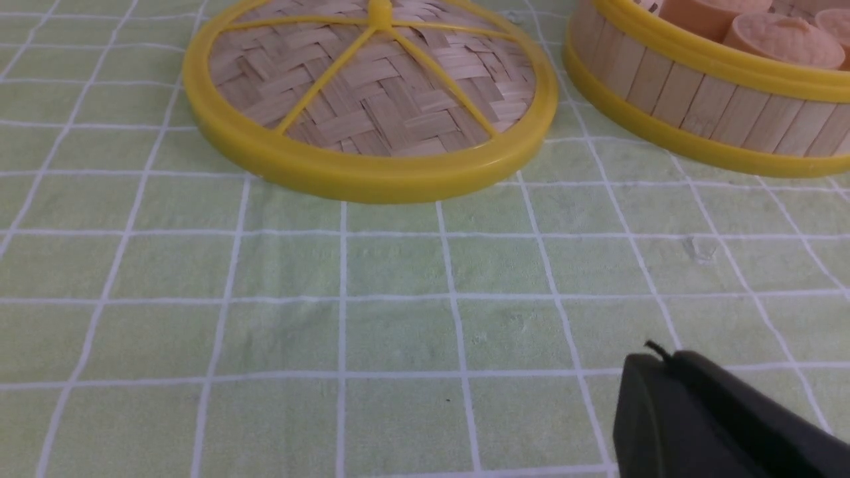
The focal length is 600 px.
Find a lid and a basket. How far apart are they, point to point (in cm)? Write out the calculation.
Lid: at (394, 78), depth ~ 32.6 cm
Basket: at (745, 111), depth ~ 33.0 cm
Offset across the image ~ 19.3 cm
Depth offset = 33.0 - 32.6 = 0.4 cm
Total distance = sqrt(offset across the image**2 + depth offset**2) = sqrt(19.3**2 + 0.4**2) = 19.3 cm
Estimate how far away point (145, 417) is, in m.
0.210
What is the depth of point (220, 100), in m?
0.313
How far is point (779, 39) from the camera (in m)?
0.324
